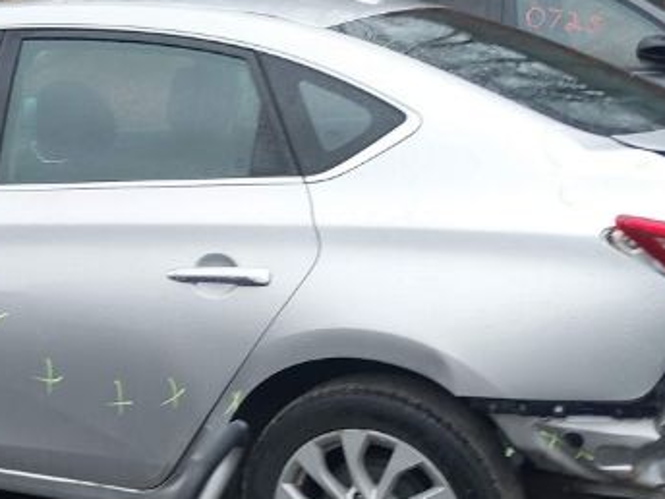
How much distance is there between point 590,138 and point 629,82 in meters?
0.88

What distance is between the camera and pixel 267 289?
3998 mm

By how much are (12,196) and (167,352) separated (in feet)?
2.42

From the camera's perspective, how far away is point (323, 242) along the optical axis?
3983 mm

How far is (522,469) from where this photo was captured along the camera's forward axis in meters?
3.92

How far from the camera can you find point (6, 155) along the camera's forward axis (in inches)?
177

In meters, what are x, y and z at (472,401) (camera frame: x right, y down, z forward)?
(0.34, 0.38, 3.81)

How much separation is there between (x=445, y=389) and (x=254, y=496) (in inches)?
24.4

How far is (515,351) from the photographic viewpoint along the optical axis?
375cm

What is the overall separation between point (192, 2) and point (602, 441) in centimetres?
183

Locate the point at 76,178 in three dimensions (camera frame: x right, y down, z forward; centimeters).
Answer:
(-75, -21, 439)

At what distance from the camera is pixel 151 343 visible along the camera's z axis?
413 cm

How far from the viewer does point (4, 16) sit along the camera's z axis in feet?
15.3

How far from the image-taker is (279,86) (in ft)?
13.9

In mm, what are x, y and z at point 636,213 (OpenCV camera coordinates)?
(732, -87, 3752)

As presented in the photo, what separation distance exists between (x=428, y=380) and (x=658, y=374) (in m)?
0.58

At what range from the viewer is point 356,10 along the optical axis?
15.2 ft
